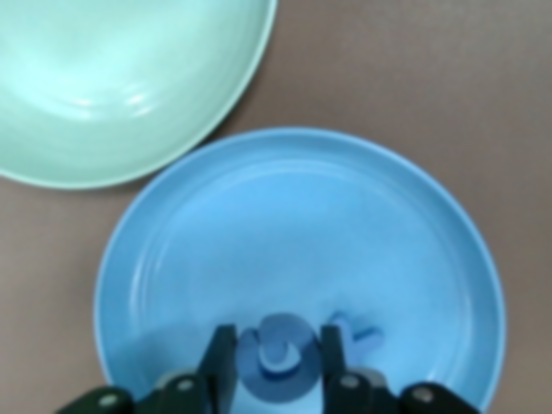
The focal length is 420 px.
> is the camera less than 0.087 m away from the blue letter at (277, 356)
No.
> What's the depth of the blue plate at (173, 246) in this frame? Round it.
Approximately 0.23 m.
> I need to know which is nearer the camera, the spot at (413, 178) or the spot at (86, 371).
the spot at (413, 178)
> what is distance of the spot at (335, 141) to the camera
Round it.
Roughly 0.19 m from the viewpoint.
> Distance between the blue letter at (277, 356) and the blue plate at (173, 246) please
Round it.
My estimate is 0.10 m.
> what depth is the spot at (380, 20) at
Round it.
About 0.20 m from the camera.
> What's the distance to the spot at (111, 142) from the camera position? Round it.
0.22 m, roughly.
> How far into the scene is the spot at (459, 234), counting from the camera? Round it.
That's 0.19 m.
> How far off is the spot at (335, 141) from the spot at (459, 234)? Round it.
It comes to 0.07 m.
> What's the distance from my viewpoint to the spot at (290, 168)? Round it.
The camera is 0.21 m from the spot at (290, 168).
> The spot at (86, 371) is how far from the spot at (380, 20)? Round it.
Best guess: 0.26 m.
